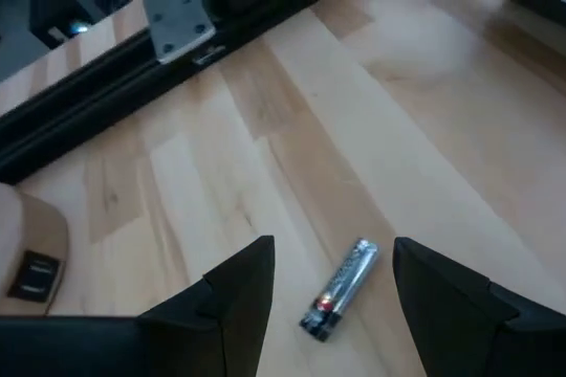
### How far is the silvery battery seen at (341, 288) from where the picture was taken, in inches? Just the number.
6.1

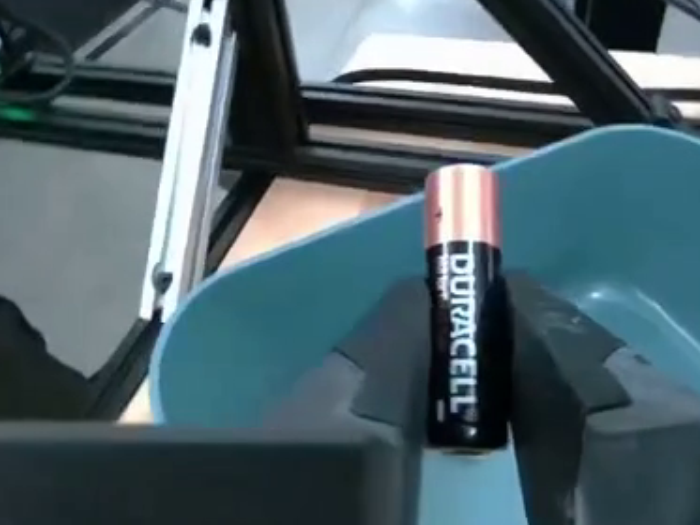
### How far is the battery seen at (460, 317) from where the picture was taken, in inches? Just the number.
3.6

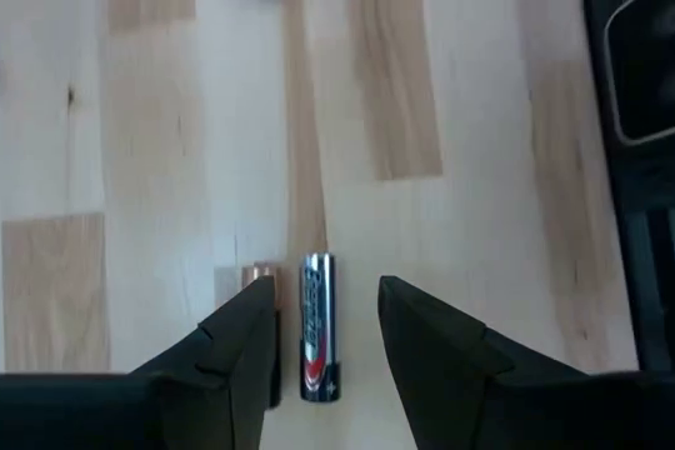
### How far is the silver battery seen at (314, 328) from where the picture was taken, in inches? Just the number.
5.2

